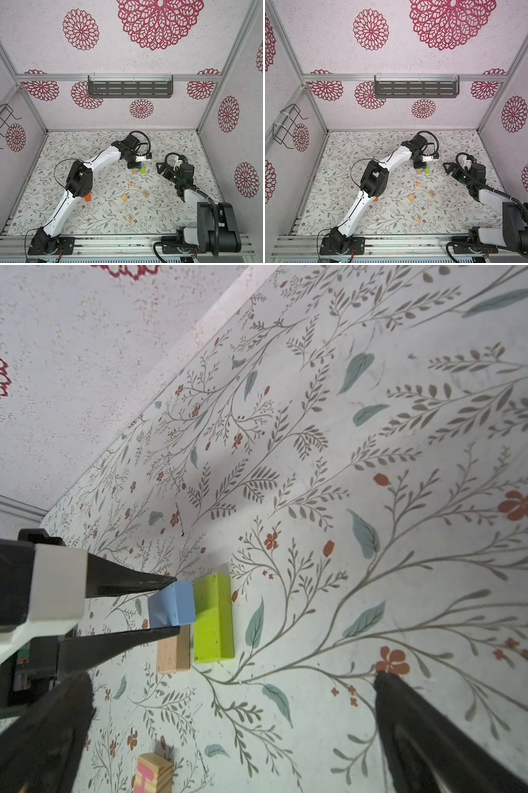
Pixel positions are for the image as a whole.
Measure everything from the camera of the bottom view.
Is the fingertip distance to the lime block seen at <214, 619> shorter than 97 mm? nope
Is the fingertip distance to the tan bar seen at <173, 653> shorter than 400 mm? yep
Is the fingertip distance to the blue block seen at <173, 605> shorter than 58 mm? nope
